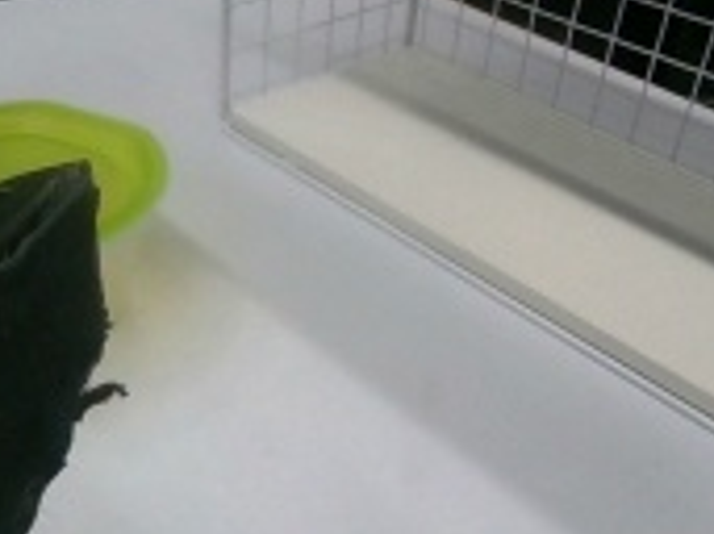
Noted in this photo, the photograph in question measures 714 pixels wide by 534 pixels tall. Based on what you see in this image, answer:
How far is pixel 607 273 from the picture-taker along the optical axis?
395mm

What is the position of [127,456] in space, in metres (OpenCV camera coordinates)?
(-0.075, 0.062, 0.307)

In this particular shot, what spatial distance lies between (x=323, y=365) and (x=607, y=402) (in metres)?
0.109

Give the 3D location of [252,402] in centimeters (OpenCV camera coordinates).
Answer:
(-3.7, 4.8, 33.3)

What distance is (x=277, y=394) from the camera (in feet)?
1.104

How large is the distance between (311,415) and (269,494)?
0.126 ft

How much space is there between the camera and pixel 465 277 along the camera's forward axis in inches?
15.80

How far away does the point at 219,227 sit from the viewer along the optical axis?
0.417m

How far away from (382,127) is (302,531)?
0.248 metres

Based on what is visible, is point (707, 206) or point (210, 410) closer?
point (210, 410)

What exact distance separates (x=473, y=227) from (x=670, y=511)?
6.01 inches

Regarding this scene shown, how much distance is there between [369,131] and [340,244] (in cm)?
8.7

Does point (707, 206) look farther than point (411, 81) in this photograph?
No

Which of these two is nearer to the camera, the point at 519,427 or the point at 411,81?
the point at 519,427

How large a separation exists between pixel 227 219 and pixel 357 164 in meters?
0.071

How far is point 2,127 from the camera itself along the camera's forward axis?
369 millimetres

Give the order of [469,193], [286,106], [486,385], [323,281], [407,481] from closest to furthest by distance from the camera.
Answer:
[407,481] → [486,385] → [323,281] → [469,193] → [286,106]

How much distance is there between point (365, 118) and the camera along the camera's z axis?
48.8 cm

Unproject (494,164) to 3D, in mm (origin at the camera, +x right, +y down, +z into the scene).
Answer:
(70, -53, 460)

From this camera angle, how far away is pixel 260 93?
525 mm

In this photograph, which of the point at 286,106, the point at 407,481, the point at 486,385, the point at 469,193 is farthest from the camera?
the point at 286,106

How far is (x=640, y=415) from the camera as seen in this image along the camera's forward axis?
13.63 inches

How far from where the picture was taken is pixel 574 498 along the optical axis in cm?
31.2
